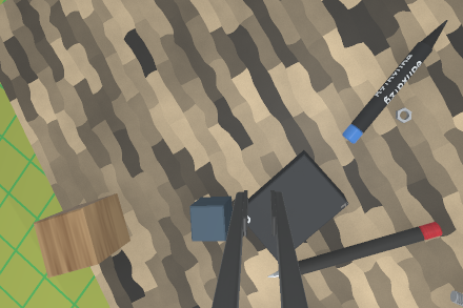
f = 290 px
I want to know the distance between the gripper fingertips and the marker @ (391, 85). 141 mm.
What's the approach-axis offset to the block @ (81, 235) from the fingertips? 59 mm.
how far r the fingers from the pen @ (368, 248) 137 mm.
Fingertips: closer than 180 mm to the block @ (210, 219)? Reply YES or NO. YES.
vertical offset of the block @ (81, 235) from the tool axis in the tool frame? Down by 85 mm.
Which direction and how far sideways to align the fingertips with pixel (435, 28)? Right by 131 mm.
What is the projected distance from the fingertips to the nut @ (407, 113) along the approach direction? 99 mm.
What move do the gripper fingers need, in their own frame, to reach the box @ (300, 199)? Right by 28 mm, then down by 57 mm, then forward by 62 mm.
